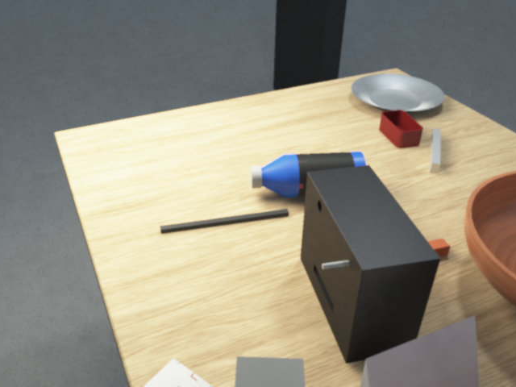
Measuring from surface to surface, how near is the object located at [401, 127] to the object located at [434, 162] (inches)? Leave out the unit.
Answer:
0.7
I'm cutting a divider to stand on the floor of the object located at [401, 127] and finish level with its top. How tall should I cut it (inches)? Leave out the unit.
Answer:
1.1
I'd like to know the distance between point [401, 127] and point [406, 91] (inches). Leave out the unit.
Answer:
5.9
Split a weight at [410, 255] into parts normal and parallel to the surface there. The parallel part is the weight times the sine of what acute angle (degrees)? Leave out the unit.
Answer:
0
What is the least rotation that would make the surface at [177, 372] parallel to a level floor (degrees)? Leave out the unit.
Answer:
0
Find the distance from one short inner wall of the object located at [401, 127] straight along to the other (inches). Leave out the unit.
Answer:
2.8
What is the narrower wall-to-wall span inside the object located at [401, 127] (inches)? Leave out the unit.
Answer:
1.5
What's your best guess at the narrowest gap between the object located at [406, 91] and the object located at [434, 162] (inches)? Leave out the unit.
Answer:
2.3
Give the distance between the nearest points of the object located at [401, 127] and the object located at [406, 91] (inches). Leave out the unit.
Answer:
0.7
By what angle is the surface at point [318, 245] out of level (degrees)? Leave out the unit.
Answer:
90
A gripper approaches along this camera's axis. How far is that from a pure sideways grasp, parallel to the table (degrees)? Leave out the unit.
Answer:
35
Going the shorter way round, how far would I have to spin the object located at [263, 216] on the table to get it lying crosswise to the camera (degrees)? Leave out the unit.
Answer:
14
